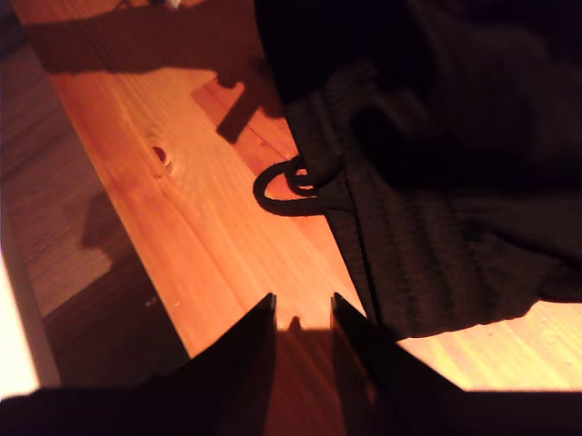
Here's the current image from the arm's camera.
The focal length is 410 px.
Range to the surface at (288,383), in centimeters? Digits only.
20.7

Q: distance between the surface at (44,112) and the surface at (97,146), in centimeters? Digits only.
156.0

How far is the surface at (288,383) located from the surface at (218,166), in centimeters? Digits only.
14.9

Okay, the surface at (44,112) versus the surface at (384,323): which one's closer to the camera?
surface at (384,323)

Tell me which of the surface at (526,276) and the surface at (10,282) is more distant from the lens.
surface at (10,282)

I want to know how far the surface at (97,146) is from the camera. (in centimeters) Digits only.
32.0

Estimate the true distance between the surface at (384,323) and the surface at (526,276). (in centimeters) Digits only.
6.6

